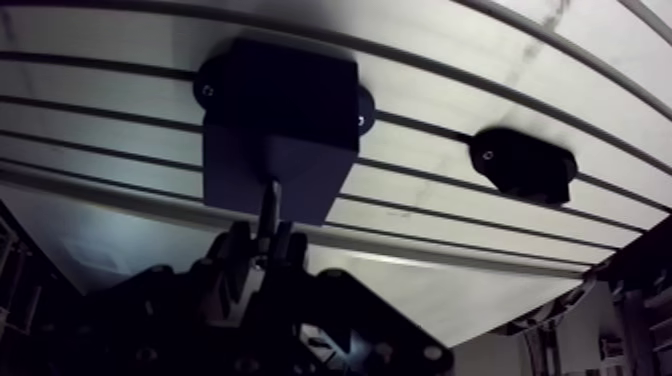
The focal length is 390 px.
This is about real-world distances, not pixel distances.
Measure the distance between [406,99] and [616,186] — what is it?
25.3 cm

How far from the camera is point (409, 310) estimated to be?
55.2cm

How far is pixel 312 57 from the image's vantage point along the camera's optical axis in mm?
210

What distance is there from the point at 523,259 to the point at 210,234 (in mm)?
370

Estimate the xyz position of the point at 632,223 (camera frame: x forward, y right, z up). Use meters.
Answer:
(0.353, 0.358, -0.030)

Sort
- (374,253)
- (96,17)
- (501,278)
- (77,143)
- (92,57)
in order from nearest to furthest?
(96,17) → (92,57) → (77,143) → (374,253) → (501,278)

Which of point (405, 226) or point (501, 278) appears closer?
point (405, 226)

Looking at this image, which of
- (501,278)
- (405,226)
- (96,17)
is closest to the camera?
(96,17)

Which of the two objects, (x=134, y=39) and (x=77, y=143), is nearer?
(x=134, y=39)

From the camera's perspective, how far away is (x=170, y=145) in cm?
28.5

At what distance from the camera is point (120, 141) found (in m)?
0.281

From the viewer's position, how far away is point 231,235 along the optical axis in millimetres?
158

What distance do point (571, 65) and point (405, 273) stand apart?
0.310 m

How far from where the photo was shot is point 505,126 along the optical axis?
0.251 m

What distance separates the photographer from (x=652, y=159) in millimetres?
270

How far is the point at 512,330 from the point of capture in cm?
63.5

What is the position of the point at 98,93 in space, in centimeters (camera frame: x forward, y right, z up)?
(23.6, -17.2, 7.7)

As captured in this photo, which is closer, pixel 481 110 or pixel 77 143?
pixel 481 110

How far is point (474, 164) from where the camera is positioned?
10.82 inches

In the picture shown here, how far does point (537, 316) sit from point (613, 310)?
3172mm

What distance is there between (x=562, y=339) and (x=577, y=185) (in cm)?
268.6

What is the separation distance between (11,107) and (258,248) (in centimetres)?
27.8

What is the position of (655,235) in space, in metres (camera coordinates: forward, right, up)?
(2.223, 2.563, -0.294)
